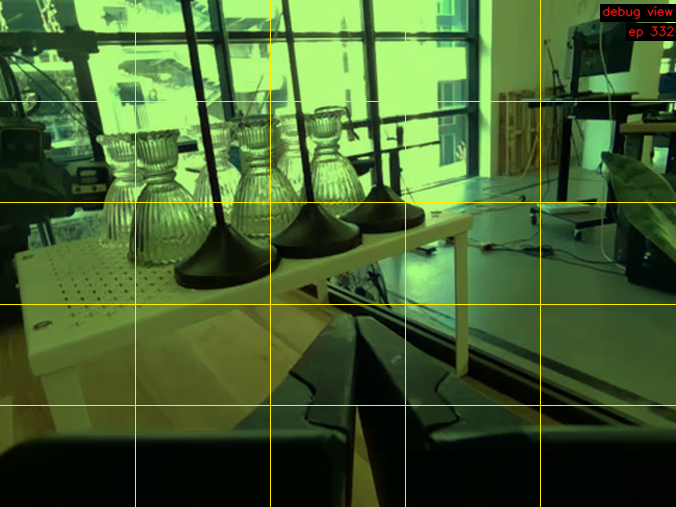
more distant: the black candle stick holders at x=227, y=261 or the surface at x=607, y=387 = the surface at x=607, y=387
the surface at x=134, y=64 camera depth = 3.05 metres
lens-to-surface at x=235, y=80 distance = 3.68 metres
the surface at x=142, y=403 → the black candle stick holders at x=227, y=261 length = 0.23 metres
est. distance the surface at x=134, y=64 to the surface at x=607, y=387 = 3.27 metres
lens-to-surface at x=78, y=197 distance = 0.53 metres
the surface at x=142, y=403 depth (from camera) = 0.42 metres
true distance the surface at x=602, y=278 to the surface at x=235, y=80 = 2.97 metres
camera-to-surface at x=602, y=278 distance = 2.63 metres
